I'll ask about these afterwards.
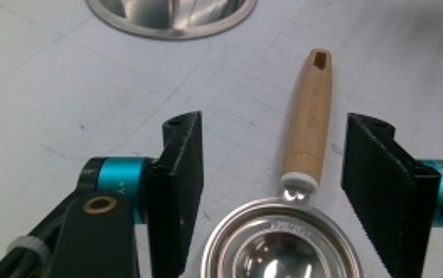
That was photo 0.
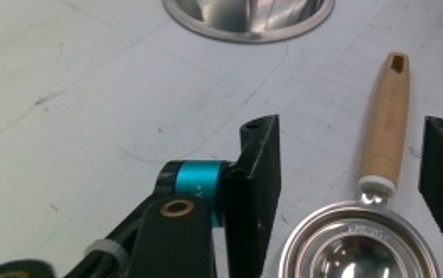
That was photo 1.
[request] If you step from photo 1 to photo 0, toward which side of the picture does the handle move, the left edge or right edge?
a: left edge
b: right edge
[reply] a
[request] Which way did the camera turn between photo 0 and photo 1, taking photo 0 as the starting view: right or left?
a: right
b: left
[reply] b
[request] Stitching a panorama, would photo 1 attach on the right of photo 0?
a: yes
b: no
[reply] b
